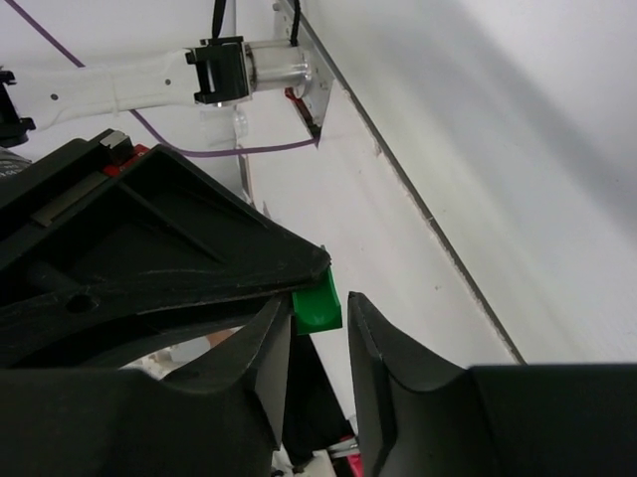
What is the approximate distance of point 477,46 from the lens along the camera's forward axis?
293 millimetres

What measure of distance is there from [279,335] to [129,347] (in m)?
0.075

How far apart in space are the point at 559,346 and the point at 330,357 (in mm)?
593

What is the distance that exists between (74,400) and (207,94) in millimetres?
526

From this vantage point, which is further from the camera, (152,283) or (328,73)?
(328,73)

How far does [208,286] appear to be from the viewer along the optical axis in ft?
0.438

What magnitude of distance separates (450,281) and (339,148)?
243mm

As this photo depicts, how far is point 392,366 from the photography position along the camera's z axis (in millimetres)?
78

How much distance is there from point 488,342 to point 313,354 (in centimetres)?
69.6

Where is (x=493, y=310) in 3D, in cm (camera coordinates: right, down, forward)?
(15.3, 6.1, 35.6)

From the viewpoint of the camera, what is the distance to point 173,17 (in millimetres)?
777

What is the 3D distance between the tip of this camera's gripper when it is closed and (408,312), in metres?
0.358

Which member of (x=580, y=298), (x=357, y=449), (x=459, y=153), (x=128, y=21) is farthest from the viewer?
(x=357, y=449)

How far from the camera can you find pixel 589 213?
25.0 centimetres

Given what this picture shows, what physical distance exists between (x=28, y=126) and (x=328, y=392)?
82.2 centimetres

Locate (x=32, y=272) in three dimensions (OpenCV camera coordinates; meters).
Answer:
(-0.091, 0.009, 0.120)

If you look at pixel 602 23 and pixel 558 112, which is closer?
pixel 602 23

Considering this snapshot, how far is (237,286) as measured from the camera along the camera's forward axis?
0.135m

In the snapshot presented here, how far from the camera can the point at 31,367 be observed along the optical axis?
0.419 feet

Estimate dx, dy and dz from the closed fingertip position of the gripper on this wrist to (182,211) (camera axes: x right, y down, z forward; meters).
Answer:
(-0.054, -0.034, 0.006)

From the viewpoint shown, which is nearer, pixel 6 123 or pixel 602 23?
pixel 602 23

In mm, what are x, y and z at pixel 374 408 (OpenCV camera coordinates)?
(9, 32, 74)

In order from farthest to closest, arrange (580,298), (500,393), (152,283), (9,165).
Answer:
(580,298) → (9,165) → (152,283) → (500,393)

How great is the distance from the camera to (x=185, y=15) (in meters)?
0.783

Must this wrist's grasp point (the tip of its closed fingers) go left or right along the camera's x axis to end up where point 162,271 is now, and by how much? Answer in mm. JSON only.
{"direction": "left", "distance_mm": 54}

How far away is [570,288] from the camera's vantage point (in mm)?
277

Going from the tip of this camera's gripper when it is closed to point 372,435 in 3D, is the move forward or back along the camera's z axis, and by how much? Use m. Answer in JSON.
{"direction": "back", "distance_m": 0.071}
